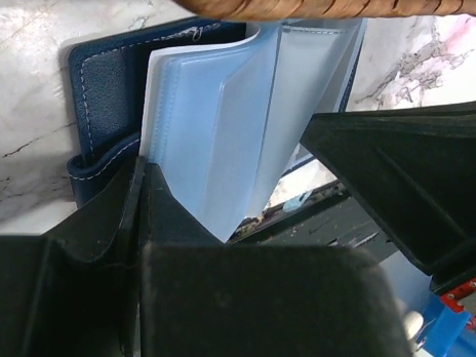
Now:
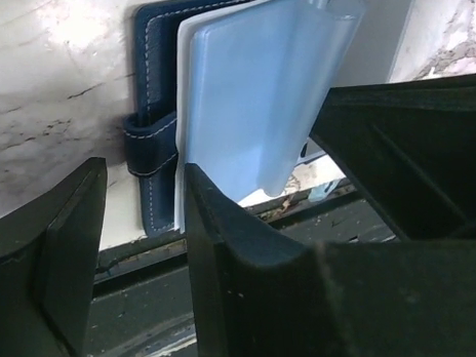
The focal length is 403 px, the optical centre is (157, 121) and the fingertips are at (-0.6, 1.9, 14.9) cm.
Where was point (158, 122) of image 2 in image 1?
[104, 157]
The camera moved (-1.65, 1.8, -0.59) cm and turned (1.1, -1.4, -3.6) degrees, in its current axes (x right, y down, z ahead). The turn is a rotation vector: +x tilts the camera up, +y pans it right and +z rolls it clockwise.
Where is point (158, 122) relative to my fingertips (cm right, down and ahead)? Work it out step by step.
Same point in image 1: (104, 157)
Lens distortion: small
With the camera's turn undone = (104, 157) rotated by (-1.1, 1.4, 3.6) degrees = (112, 162)
Parallax in x = 112 - 158 = -46 px
Pixels from centre = 112 - 157 = -45 px
Depth = (focal length * move right - pixels from centre * move ahead) / parallax = (403 * (-1.65) - (-45) * (-0.59)) / (-46) = (-664.95 - 26.55) / (-46) = -691.5 / (-46) = 15.0 cm
Right of the camera = (x - centre x) * depth / focal length = (158 - 157) * 15.0 / 403 = 0.0 cm
Down from the camera = (y - centre y) * depth / focal length = (122 - 121) * 15.0 / 403 = 0.0 cm
Offset = (right, down, depth) - fingertips = (0.0, 0.0, 15.0) - (-0.6, 1.9, 14.9) = (0.6, -1.9, 0.1) cm
Between the fingers? maybe
